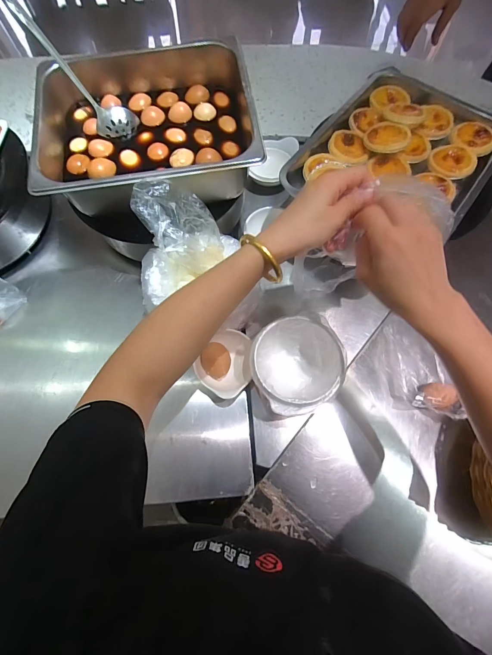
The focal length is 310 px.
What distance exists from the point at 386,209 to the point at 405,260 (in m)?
0.055

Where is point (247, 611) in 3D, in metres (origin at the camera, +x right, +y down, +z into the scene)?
(0.001, 0.181, 0.200)

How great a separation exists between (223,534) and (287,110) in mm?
812

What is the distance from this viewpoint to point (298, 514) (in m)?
0.465

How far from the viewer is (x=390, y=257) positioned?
289mm

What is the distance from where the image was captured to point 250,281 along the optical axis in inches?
12.81

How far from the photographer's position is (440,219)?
33.2 centimetres

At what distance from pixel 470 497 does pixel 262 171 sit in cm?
66.5

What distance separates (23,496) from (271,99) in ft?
2.762

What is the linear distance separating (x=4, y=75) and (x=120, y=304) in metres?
0.667

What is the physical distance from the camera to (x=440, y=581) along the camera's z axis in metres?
0.441

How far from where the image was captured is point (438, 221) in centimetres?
33.2

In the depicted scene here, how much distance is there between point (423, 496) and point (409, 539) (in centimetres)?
6.4

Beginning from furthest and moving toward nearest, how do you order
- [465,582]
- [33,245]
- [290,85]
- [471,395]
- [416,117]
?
[290,85] → [33,245] → [416,117] → [465,582] → [471,395]

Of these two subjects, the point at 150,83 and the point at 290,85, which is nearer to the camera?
the point at 150,83

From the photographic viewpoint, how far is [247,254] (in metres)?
0.316

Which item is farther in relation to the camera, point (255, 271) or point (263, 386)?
point (263, 386)

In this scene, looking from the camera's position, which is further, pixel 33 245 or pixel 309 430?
pixel 33 245

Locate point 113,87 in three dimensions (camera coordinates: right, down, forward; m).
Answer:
(-0.227, -0.412, 0.537)

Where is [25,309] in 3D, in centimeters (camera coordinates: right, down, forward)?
(-40.1, -3.3, 57.1)

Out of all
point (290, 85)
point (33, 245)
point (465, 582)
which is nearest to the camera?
point (465, 582)

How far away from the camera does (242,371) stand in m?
0.525

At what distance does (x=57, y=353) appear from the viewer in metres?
0.550
